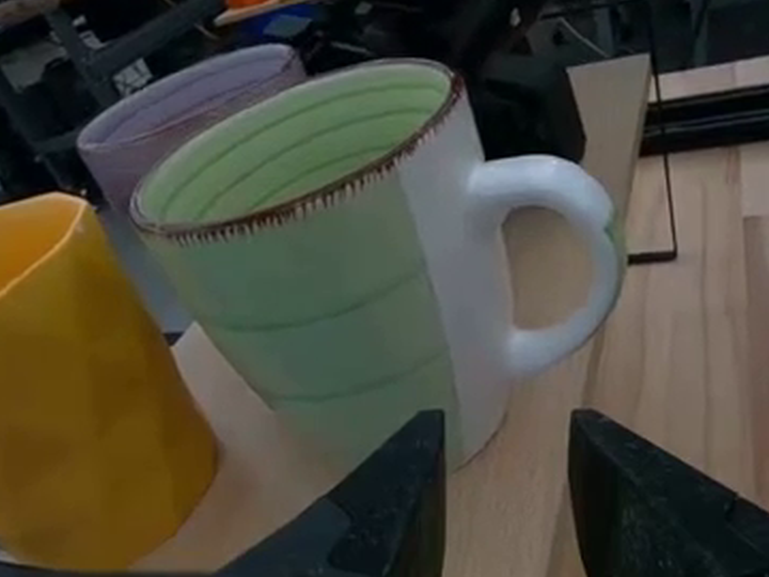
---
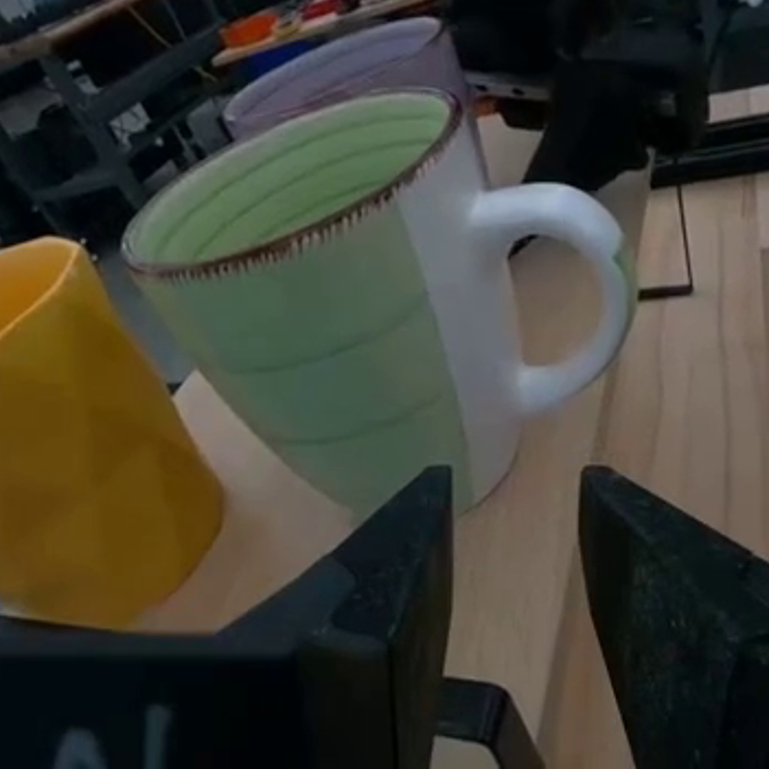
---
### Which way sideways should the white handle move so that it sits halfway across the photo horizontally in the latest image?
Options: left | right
left

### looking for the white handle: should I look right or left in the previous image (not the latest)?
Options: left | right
right

